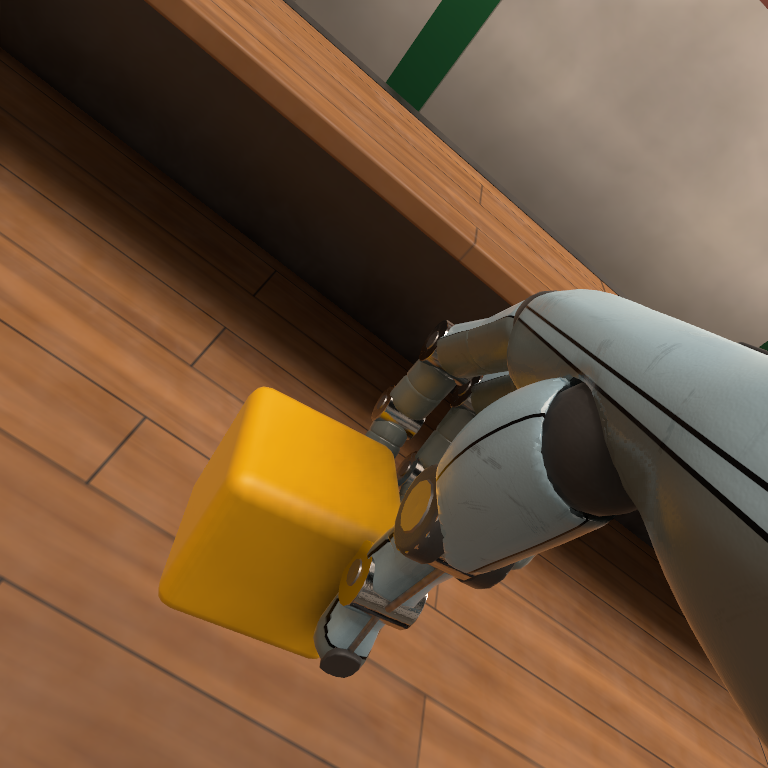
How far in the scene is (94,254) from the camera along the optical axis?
0.69m

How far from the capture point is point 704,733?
83.1 centimetres

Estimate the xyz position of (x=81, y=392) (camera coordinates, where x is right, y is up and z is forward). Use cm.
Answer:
(-28.2, -0.8, 55.6)

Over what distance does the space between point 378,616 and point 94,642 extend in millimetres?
360

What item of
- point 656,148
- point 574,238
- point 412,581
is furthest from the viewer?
point 574,238

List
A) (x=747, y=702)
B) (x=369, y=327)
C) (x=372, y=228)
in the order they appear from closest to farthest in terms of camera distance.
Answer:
(x=747, y=702), (x=372, y=228), (x=369, y=327)

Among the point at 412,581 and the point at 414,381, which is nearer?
the point at 412,581

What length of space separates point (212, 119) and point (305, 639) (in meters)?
0.83

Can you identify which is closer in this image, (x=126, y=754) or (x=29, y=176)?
(x=126, y=754)

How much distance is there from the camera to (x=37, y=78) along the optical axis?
2.795 ft

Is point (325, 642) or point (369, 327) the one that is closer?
point (325, 642)

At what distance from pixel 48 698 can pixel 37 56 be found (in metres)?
0.85

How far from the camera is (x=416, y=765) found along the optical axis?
1.714 ft

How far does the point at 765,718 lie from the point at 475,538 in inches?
2.57

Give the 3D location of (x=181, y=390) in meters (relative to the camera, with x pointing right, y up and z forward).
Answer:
(-0.216, -0.007, 0.636)

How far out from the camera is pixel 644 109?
81.61 inches

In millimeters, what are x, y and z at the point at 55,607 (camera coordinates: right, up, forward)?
(-234, -160, 426)

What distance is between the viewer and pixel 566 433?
0.10m

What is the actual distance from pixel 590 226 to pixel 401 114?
178.2 cm

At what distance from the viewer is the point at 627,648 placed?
0.85 metres

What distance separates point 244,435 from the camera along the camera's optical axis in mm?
175

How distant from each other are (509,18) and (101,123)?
1636 millimetres

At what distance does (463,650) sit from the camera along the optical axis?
647mm
